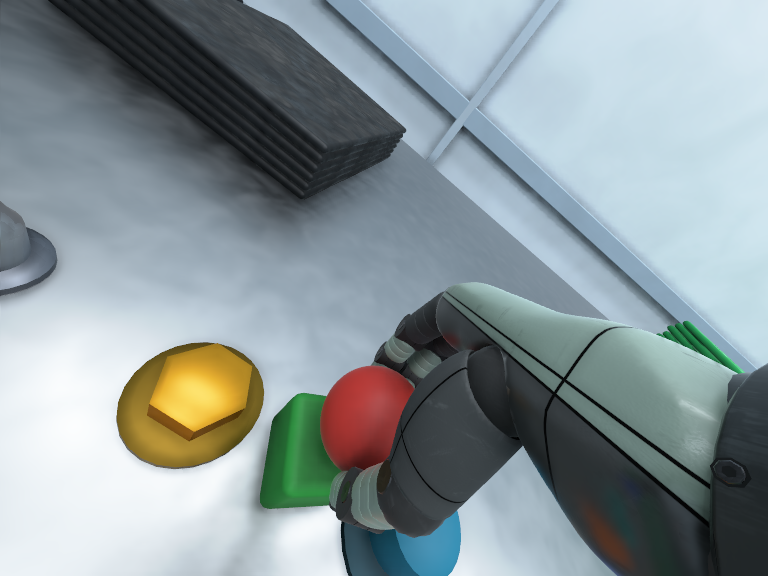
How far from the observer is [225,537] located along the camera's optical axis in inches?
7.09

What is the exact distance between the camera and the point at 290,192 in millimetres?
474

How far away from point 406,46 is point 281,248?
1.209 meters

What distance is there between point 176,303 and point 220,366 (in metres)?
0.092

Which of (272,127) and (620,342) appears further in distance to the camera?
(272,127)

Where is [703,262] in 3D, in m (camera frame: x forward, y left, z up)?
(1.249, -1.458, 0.116)

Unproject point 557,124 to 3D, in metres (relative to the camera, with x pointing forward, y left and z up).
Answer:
(1.139, -0.722, 0.680)

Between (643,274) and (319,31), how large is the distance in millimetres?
1857

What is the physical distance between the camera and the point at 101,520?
0.514 ft

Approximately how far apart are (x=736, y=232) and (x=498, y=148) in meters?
1.061

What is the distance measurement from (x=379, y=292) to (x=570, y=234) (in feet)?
4.307

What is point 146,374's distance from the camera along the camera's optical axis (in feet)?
0.658

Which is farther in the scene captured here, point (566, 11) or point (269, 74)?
point (566, 11)

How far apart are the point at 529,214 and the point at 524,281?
21.56 inches

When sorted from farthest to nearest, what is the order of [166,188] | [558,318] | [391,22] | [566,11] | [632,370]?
[391,22]
[566,11]
[166,188]
[558,318]
[632,370]

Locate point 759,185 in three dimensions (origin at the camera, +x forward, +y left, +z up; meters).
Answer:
(1.068, -1.464, 0.400)

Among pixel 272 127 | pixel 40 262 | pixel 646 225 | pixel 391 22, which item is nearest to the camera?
pixel 40 262

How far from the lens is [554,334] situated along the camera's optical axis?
2.93 inches

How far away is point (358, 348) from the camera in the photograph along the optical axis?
344mm

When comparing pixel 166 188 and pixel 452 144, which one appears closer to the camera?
pixel 166 188

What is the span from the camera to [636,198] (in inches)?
47.03

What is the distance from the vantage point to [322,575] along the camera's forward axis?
0.641 feet

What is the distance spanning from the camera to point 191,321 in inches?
9.88
